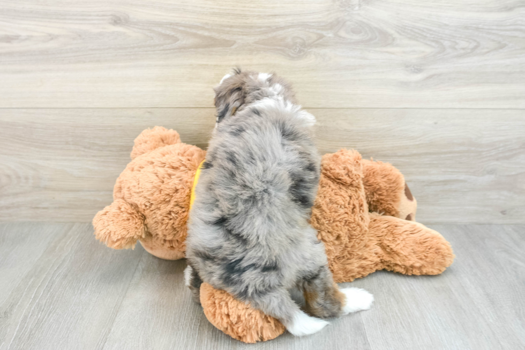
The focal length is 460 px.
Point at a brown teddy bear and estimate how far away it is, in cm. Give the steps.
Location: (339, 220)
Opposite edges: (98, 212), (449, 244)
Span in pixels = √((449 - 98)² + (244 - 212)²) = 352 px
Real span ≈ 47.4 cm
Depth = focal length × real span / span in pixels = 460 × 47.4 / 352 = 61.9 cm
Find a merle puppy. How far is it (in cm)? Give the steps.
Location: (262, 207)
Opposite edges: (239, 69), (292, 333)
Span in pixels = √((292 - 239)² + (333 - 69)²) = 269 px
Real span ≈ 30.9 cm
Depth = focal length × real span / span in pixels = 460 × 30.9 / 269 = 52.8 cm
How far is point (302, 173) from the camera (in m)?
0.534
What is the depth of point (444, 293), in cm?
63.6
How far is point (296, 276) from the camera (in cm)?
54.6
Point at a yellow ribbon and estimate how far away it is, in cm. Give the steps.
Location: (195, 184)
Opposite edges: (189, 209), (203, 159)
Span in pixels = √((203 - 189)² + (209 - 159)²) = 52 px
Real span ≈ 6.7 cm
Depth = focal length × real span / span in pixels = 460 × 6.7 / 52 = 59.3 cm
